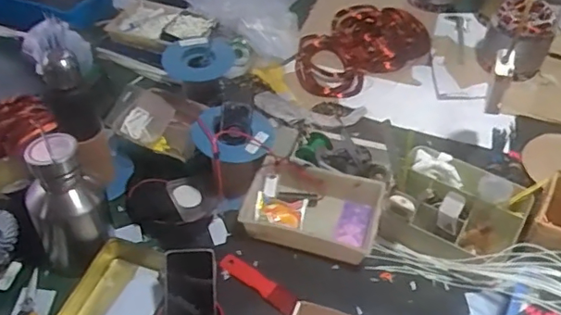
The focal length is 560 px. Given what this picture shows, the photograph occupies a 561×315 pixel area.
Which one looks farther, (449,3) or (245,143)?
(449,3)

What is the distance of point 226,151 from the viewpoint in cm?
101.3

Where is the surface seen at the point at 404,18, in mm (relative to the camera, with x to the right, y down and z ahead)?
(340, -381, 1533)

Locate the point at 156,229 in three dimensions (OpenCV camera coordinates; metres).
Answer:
(-0.235, 0.136, 1.058)

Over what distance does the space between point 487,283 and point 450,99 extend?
52.6 cm

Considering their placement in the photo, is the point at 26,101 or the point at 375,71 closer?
the point at 26,101

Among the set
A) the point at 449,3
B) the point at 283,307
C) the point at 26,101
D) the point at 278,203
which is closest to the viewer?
the point at 283,307

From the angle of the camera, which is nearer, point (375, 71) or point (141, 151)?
point (141, 151)

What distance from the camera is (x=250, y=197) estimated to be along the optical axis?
106.2cm

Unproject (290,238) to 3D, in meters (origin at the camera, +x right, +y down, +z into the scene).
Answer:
(0.018, 0.151, 1.039)

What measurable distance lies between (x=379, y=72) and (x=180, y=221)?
64.9 cm

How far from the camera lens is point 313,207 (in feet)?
3.668

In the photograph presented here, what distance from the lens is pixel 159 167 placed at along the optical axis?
1168 mm

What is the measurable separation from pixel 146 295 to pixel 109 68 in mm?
651

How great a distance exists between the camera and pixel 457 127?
1298mm

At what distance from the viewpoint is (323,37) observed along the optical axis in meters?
1.489

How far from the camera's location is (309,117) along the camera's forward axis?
4.115 ft

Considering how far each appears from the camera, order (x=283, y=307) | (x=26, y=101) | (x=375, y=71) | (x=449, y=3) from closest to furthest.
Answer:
1. (x=283, y=307)
2. (x=26, y=101)
3. (x=375, y=71)
4. (x=449, y=3)

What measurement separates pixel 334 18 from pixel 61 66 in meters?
0.859

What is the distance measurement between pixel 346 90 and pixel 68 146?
0.716 meters

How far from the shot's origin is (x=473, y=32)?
1.582m

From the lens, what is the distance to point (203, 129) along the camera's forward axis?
1.026 metres

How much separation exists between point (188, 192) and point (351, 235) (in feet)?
1.069
